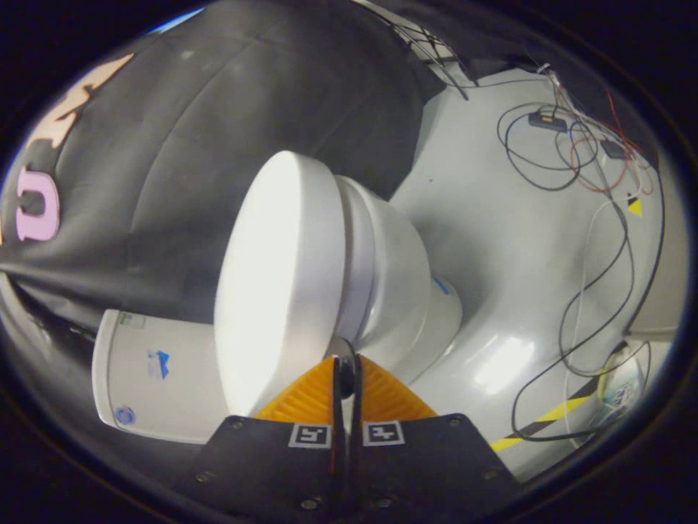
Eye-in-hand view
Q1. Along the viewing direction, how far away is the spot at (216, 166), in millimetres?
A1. Maybe 492mm.

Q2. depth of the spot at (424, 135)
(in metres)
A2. It's roughly 0.770m from the lens.

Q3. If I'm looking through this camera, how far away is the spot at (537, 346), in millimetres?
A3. I'd say 328mm.

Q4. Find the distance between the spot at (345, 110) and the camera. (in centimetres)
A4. The spot at (345, 110) sits about 53.3cm away.

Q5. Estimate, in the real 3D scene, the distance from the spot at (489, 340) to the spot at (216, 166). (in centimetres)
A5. approx 79.7cm

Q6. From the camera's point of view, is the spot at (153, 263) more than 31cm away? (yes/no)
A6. Yes.

